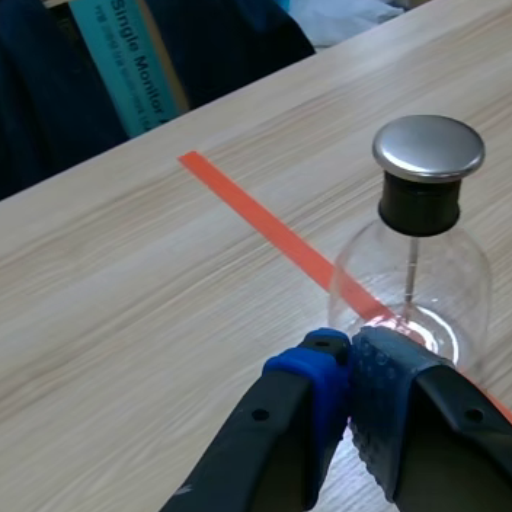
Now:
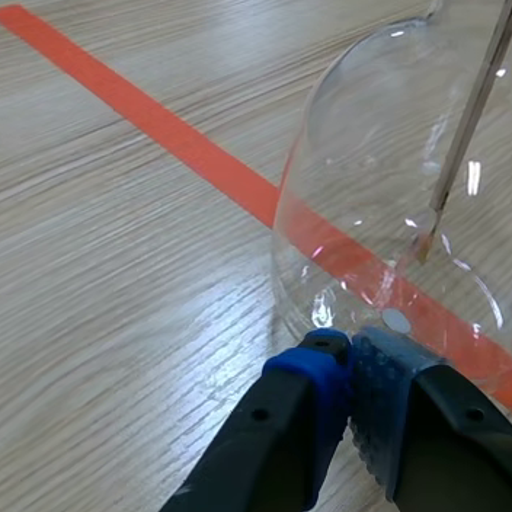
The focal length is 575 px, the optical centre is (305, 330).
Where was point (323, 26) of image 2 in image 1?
hidden
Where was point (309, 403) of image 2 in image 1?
on the gripper
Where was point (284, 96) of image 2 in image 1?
[353, 207]
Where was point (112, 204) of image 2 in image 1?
[252, 288]
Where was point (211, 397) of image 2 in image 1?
hidden
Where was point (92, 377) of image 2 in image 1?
[244, 384]
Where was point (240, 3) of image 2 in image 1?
[330, 132]
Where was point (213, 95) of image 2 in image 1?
[309, 209]
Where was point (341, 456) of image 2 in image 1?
hidden
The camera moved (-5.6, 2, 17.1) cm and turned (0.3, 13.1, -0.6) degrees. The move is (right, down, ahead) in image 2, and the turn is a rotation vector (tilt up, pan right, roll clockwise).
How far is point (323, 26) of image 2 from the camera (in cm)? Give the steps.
In image 1: hidden, so can't triangulate
Depth ≈ 34.3 cm
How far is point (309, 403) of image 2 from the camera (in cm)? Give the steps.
In image 1: it moves with the camera, so can't triangulate
Depth ≈ 10.3 cm
